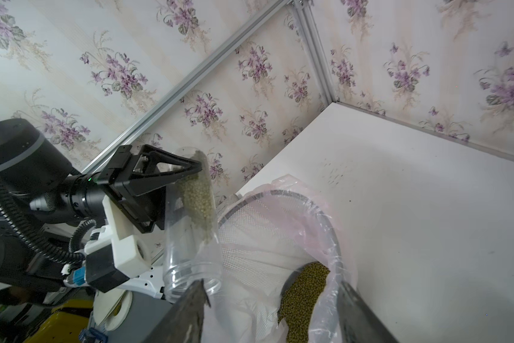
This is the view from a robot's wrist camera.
Sideways move to line up with the tall jar at [193, 262], please. Answer in centimetres.
Left 7.5 cm.
how far do the fingers have to go forward to get to the tall jar at [193, 262]
Answer in centimetres.
7.9 cm.
